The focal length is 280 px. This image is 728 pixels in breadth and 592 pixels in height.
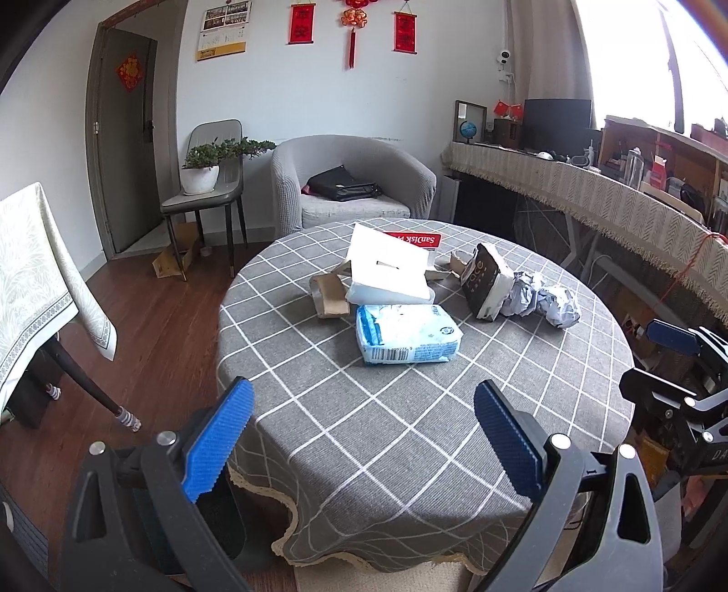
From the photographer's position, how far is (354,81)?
1276 millimetres

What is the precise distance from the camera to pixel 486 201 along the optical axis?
152.2 centimetres

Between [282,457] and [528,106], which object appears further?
[528,106]

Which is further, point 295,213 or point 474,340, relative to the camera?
point 295,213

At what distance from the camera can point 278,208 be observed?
102.4 centimetres

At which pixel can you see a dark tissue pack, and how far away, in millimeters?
[484, 280], 246 millimeters

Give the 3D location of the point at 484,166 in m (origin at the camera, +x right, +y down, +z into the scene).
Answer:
(0.645, -0.708, 1.244)

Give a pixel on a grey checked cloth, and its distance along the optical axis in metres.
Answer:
[410, 410], 0.169 metres

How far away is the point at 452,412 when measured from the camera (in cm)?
16.6

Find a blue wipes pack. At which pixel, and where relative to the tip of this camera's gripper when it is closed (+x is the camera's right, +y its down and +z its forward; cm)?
(407, 334), offset (3.4, -1.1, 7.2)

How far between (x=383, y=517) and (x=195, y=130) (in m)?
1.887

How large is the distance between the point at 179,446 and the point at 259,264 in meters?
0.285

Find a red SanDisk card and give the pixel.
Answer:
(411, 239)

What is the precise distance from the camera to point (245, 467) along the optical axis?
193mm

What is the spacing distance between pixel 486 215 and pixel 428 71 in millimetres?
1010

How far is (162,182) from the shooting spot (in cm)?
208.0

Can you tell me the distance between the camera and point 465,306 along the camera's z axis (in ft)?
0.891

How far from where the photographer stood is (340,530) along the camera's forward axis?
4.62 inches

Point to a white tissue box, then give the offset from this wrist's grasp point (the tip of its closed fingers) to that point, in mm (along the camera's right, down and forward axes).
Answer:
[391,273], offset (25, -59, 108)

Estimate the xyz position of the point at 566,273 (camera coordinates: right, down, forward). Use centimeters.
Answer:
(33.2, -4.6, 36.3)

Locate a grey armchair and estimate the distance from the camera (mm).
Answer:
(395, 168), 1268 mm

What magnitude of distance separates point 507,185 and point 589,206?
0.496 metres

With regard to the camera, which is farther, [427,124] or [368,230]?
[427,124]
